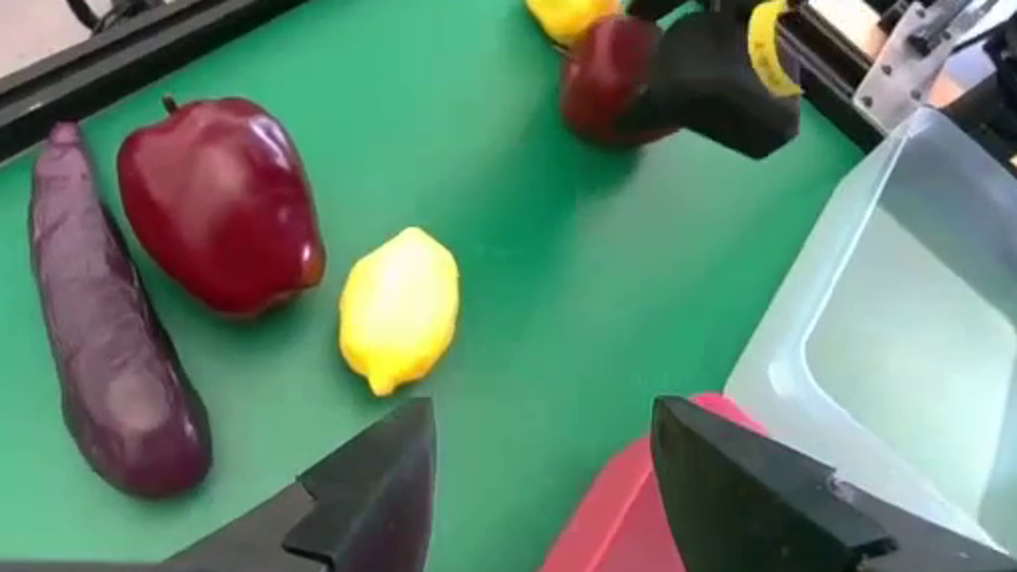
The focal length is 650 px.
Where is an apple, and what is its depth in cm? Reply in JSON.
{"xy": [219, 201], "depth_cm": 22.8}
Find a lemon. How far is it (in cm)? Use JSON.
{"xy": [396, 308], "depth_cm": 25.3}
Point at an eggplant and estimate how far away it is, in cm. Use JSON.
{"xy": [117, 338], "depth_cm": 21.8}
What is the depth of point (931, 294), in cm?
43.8
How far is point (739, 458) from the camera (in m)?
0.08
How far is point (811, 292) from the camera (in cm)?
33.1
